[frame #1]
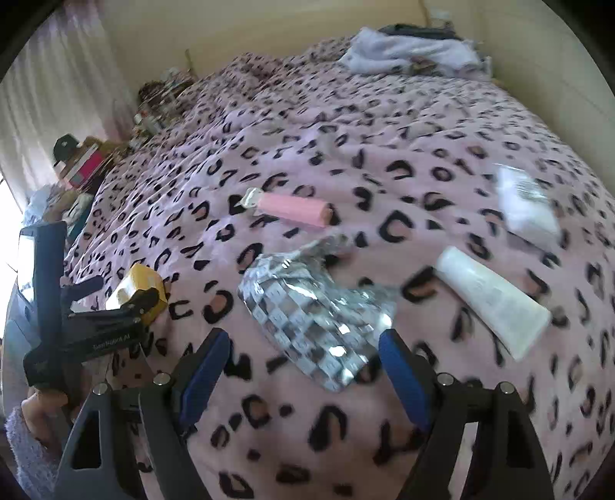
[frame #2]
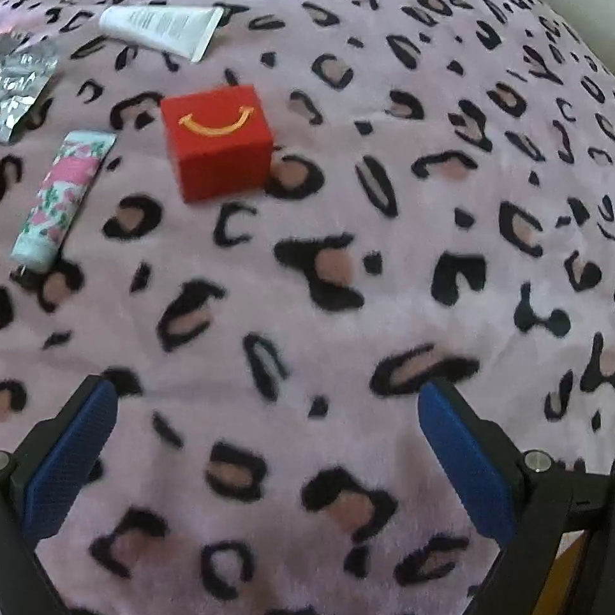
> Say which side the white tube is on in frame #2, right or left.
left
